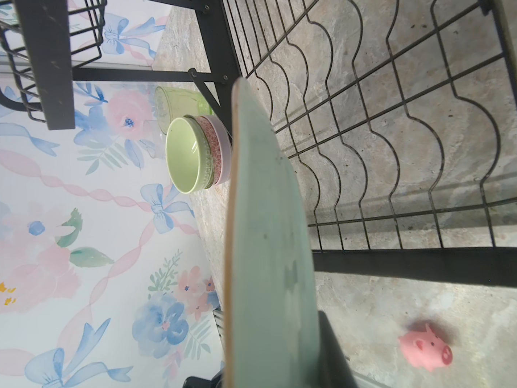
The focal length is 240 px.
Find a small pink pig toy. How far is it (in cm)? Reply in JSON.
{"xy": [425, 350], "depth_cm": 23.8}
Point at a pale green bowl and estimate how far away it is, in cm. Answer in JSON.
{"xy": [188, 153], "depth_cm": 43.2}
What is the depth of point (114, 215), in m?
0.650
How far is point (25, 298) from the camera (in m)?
0.515
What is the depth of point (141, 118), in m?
0.748
